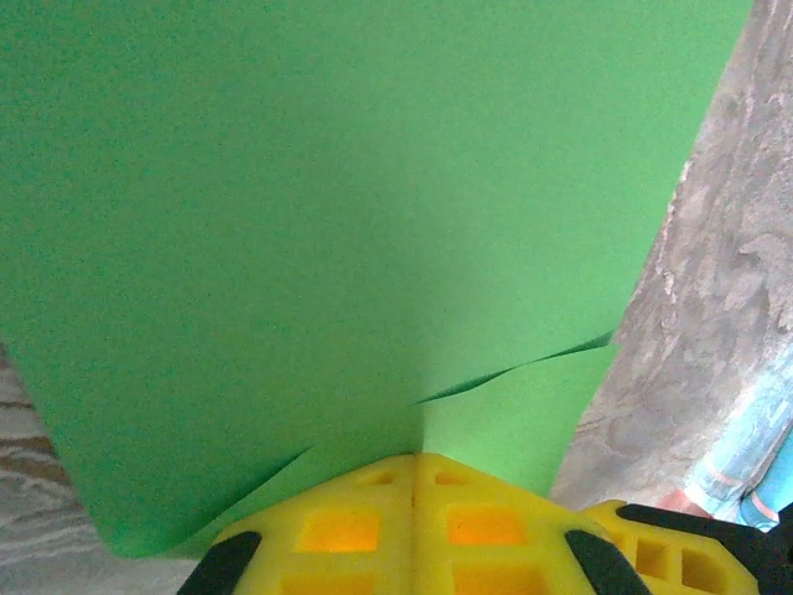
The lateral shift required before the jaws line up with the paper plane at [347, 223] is 0.8 centimeters to the left.
